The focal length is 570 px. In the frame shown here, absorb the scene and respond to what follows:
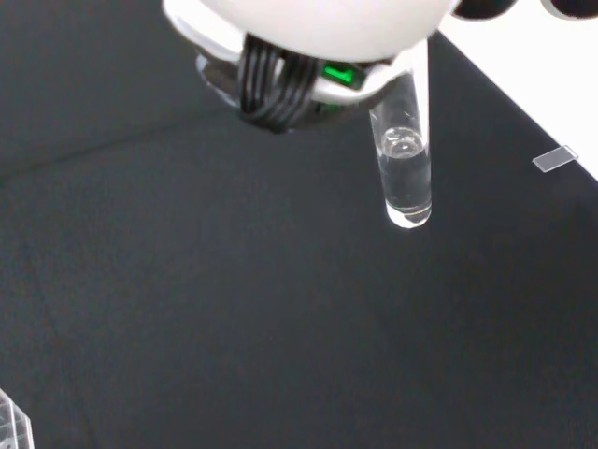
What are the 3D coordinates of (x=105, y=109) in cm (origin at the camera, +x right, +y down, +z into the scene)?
(-18.7, -11.0, 54.7)

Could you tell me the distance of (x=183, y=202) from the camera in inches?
19.48

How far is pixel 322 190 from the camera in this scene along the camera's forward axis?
0.519m

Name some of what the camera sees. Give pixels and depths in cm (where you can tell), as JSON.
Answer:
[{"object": "rack", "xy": [8, 426], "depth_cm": 37.1}, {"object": "clear test tube", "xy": [404, 159]}]

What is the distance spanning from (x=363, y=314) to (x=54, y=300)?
0.768 ft

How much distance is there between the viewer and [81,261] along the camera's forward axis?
1.481ft

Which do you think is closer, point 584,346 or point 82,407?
point 82,407

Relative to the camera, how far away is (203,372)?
41.0cm

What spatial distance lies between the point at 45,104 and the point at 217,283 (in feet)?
0.832

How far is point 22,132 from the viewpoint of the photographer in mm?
520

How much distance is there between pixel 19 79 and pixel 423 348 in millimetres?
453

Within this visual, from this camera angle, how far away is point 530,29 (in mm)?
642

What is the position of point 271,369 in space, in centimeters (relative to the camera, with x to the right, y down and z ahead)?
(-2.2, 10.5, 41.6)

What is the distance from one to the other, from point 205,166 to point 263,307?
0.152 m

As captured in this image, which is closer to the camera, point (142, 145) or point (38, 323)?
point (38, 323)

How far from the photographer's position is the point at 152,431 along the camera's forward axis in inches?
15.10

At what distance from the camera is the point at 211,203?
0.497 metres

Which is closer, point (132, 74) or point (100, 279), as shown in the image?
point (100, 279)
